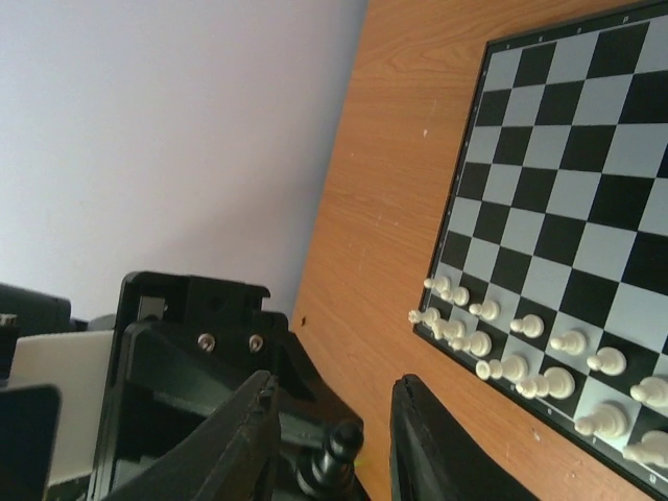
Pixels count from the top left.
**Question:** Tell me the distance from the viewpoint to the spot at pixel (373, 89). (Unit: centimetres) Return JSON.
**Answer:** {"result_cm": 56.6}

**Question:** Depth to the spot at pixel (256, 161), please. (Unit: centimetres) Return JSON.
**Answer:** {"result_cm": 66.5}

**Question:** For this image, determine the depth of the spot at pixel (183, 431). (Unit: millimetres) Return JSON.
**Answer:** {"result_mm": 146}

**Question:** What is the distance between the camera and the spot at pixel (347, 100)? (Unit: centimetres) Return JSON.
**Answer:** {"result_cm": 62.9}

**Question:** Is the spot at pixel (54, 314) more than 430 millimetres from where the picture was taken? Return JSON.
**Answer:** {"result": false}

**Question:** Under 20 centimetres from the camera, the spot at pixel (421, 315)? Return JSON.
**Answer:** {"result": false}

